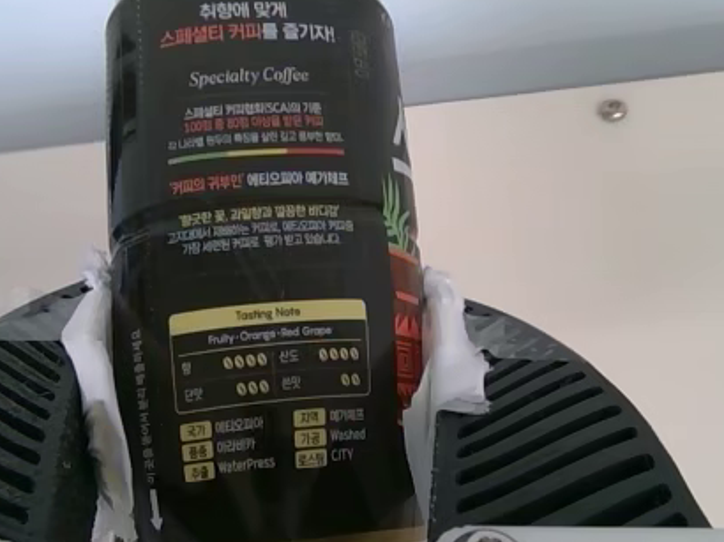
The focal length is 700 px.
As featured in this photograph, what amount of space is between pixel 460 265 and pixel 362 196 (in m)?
0.25

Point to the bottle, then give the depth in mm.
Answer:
(258, 242), 105 mm

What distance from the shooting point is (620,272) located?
34.2cm

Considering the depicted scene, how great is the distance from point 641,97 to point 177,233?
1.122ft

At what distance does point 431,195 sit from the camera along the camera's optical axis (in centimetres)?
37.7

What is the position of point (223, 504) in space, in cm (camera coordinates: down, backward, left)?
(3.3, -9.7, 2.0)

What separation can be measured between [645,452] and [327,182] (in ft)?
0.20

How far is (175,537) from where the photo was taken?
0.10 m

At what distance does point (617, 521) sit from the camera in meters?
0.08

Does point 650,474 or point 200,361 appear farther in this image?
point 200,361

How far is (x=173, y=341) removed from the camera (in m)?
0.10

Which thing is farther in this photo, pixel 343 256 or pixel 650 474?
pixel 343 256

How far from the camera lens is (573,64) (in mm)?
437

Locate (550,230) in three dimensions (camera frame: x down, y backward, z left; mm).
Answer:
(-20, -357, -94)

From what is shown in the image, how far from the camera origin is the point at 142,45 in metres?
0.11

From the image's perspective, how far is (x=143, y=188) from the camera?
109 millimetres

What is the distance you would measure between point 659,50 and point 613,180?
0.11 metres

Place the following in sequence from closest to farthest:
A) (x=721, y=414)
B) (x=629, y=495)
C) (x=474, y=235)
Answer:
(x=629, y=495)
(x=721, y=414)
(x=474, y=235)
